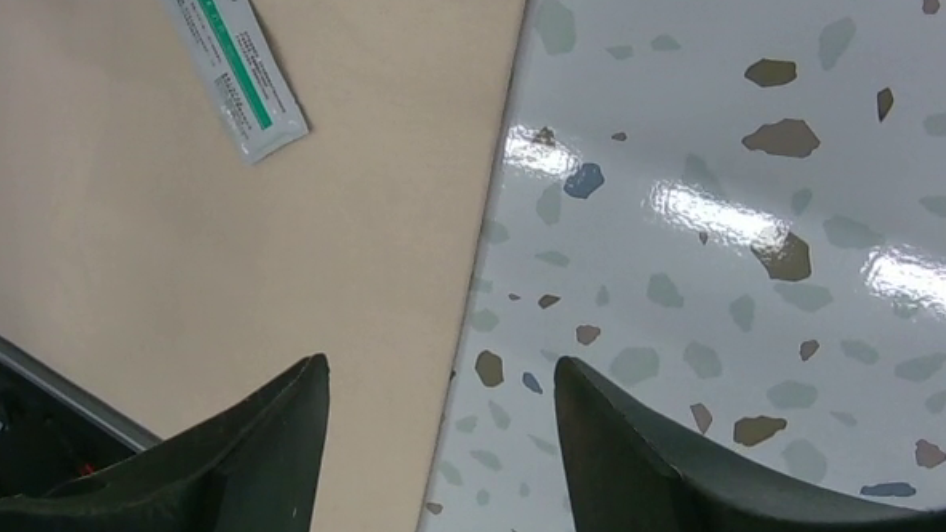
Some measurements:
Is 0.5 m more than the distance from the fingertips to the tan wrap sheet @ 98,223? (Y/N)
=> Y
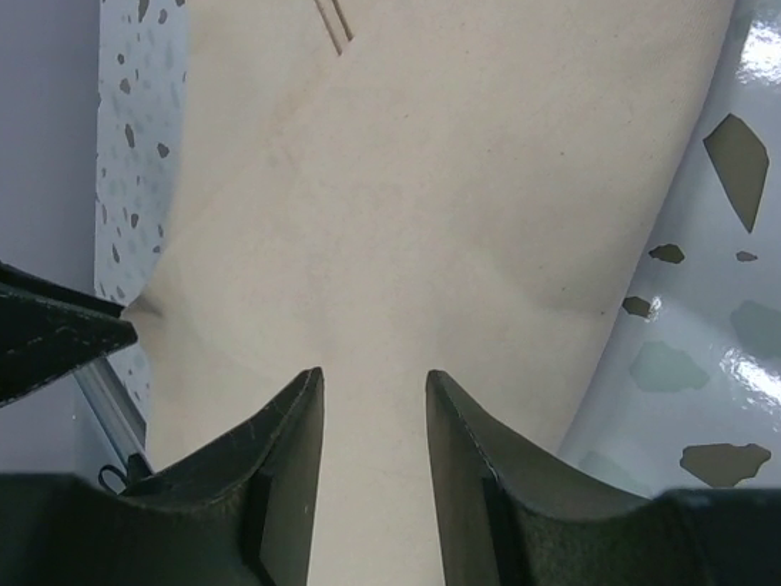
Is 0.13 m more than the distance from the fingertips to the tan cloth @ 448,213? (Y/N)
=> Y
